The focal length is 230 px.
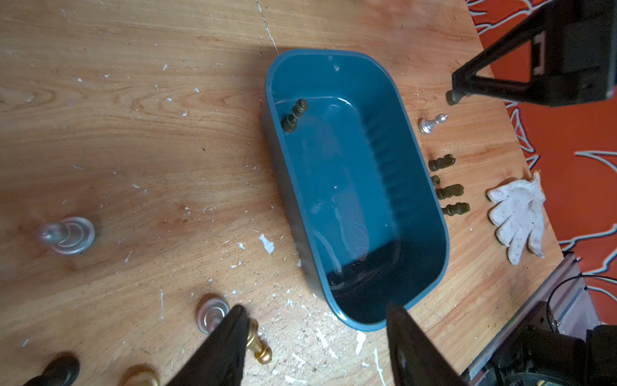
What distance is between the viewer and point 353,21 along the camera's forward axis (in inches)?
13.93

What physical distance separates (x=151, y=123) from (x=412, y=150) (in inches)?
10.56

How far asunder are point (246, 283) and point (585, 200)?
2.414ft

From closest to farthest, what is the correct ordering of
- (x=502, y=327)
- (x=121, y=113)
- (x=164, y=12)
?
(x=121, y=113) → (x=164, y=12) → (x=502, y=327)

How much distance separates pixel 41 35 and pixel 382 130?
331 millimetres

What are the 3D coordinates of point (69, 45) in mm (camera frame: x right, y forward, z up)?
(-200, 196, 116)

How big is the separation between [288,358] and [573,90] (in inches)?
11.60

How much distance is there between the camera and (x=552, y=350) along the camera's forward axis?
345mm

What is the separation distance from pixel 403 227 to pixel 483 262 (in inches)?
7.72

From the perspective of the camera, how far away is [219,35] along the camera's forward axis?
0.255 metres

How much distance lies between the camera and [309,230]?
18.4 centimetres

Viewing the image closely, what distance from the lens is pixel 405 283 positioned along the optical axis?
0.246m

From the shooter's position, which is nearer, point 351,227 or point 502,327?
point 351,227

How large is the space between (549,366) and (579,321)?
24.6 cm

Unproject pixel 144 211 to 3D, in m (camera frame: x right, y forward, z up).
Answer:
(-0.135, 0.197, -0.014)

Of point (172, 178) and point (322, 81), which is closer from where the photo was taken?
point (172, 178)

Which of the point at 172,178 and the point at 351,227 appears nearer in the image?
the point at 172,178

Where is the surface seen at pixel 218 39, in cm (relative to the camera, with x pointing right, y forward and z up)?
(-9.9, 25.3, 15.8)

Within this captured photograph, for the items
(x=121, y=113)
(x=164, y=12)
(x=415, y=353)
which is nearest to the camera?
(x=415, y=353)

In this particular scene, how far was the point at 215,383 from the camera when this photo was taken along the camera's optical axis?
0.064 m

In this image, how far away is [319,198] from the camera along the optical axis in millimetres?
267

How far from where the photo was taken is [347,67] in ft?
0.855

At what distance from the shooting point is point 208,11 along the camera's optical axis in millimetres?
254
